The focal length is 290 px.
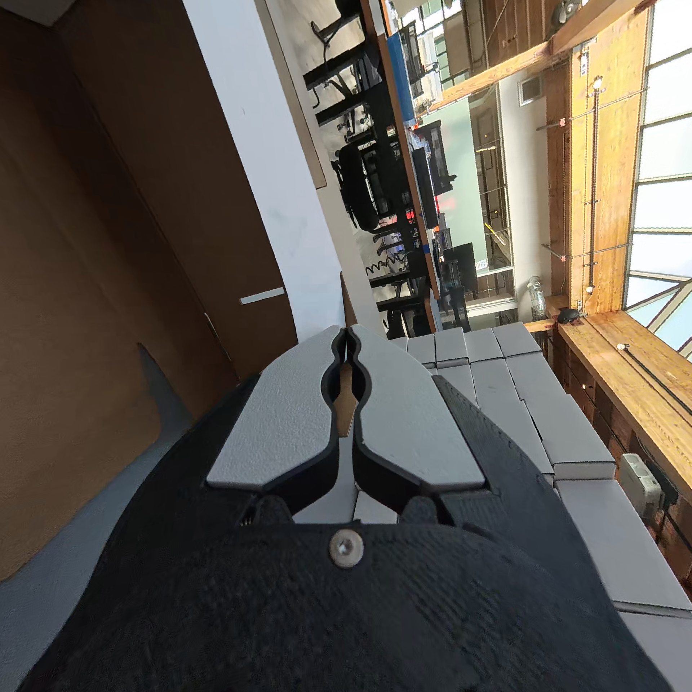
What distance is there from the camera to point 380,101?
1397mm

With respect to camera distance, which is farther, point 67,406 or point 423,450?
point 67,406

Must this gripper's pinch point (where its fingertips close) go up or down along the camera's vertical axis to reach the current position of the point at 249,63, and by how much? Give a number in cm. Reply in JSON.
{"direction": "up", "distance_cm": 9.5}

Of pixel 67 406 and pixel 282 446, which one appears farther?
pixel 67 406

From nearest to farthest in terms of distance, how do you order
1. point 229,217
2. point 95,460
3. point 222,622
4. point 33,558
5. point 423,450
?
1. point 222,622
2. point 423,450
3. point 33,558
4. point 95,460
5. point 229,217

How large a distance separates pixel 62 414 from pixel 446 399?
150 mm

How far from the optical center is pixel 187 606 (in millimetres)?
43

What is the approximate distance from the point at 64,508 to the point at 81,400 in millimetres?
42

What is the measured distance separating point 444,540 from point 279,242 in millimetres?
111

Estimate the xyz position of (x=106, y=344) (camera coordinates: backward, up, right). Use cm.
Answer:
(-13.8, 0.1, -11.4)

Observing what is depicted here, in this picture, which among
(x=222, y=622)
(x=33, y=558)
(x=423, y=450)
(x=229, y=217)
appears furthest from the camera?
(x=229, y=217)

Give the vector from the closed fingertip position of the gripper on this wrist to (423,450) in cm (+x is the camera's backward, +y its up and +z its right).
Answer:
(7.4, -3.3, 1.9)

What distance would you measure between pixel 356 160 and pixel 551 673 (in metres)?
2.10

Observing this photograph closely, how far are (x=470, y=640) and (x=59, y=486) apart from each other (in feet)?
0.49

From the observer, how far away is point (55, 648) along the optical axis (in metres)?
0.04

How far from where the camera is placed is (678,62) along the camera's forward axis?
4.09 meters

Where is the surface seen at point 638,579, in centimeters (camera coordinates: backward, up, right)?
(-22.1, -17.8, 22.3)

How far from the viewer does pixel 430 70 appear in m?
3.21

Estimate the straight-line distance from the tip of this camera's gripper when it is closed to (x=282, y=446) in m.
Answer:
0.08

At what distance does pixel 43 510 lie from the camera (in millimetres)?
109

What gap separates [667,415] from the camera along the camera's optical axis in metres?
3.94

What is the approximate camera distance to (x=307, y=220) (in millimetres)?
133

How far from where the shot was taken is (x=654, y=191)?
4.94 m

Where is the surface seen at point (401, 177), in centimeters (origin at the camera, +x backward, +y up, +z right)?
(-154.5, 89.7, 29.6)

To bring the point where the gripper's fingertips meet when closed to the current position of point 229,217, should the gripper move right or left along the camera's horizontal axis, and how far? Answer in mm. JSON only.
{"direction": "left", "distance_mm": 65}

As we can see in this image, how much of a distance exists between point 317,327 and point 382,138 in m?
1.70

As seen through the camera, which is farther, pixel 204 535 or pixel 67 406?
pixel 67 406
